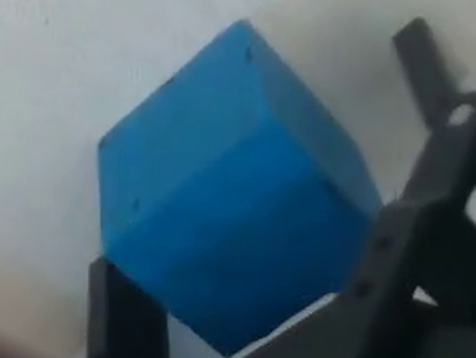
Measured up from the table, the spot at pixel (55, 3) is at 0.0 inches.
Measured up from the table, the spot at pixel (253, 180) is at 1.9 inches.
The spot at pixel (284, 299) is 2.0 inches above the table.
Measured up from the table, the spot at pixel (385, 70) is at 0.0 inches.
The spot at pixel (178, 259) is 1.9 inches above the table.
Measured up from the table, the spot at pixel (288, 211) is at 2.0 inches.
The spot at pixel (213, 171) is 1.9 inches above the table.
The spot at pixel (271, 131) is 1.9 inches above the table.
